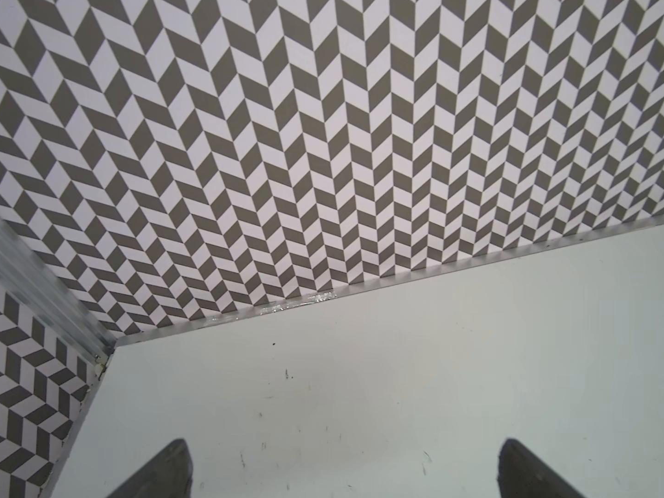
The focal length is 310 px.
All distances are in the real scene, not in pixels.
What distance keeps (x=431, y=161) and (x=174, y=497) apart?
15.28 inches

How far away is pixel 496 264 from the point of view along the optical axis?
0.447 metres

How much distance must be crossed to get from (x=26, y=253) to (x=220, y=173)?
25.3 cm

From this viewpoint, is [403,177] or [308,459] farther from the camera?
[403,177]

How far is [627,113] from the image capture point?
1.280 ft

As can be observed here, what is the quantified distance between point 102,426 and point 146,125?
321mm

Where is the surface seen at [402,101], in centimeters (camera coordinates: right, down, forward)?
(7.8, -14.7, 34.9)

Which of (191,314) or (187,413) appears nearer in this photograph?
(187,413)

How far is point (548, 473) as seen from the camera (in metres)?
0.070

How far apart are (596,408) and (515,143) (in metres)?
0.288

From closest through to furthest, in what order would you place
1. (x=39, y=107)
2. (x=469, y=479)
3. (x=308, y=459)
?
(x=469, y=479) → (x=308, y=459) → (x=39, y=107)

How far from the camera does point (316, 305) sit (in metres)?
0.436

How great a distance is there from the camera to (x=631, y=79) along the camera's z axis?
1.208ft

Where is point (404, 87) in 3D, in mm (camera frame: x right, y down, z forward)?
(79, -157, 342)

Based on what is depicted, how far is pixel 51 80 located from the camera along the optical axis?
11.88 inches

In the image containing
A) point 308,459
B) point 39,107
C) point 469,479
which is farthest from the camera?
point 39,107

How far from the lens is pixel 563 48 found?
341 millimetres

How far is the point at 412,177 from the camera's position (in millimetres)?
398

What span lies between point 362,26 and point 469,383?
34.6 cm

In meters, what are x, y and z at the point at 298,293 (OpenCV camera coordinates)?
(-0.049, 0.068, 0.469)

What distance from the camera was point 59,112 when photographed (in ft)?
1.034

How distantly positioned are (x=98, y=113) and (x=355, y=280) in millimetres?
350

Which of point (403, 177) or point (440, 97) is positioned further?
point (403, 177)
